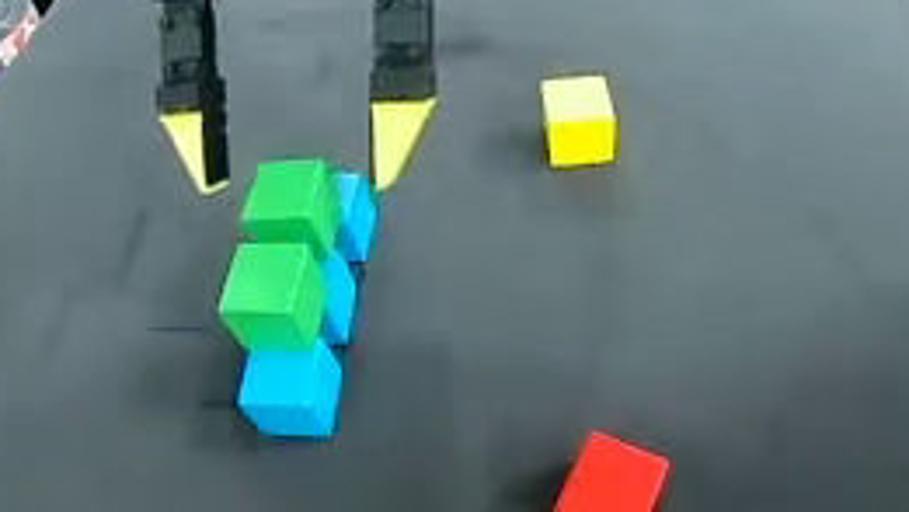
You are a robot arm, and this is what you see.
How wide do my fingers need to spread to hold the green cube near x=269, y=301?
=> approximately 1.5 inches
Depth to the red cube near x=611, y=492, please.
=> approximately 9.3 inches
